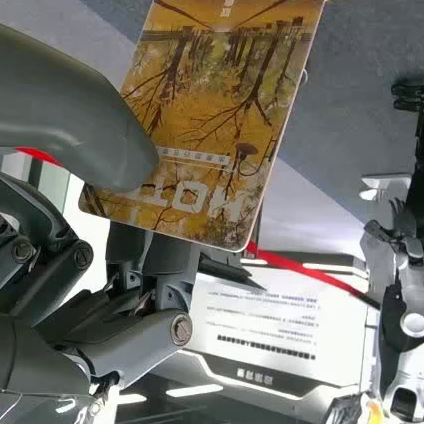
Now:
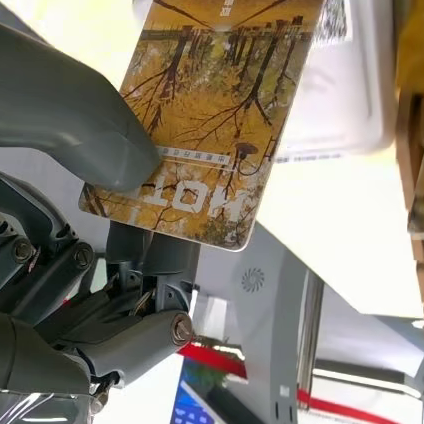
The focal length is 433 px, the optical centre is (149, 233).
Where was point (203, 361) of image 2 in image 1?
hidden
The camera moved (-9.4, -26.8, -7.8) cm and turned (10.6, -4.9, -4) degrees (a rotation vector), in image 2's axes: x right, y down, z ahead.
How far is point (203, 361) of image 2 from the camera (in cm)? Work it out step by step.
In image 1: hidden, so can't triangulate
Depth ≈ 135.8 cm
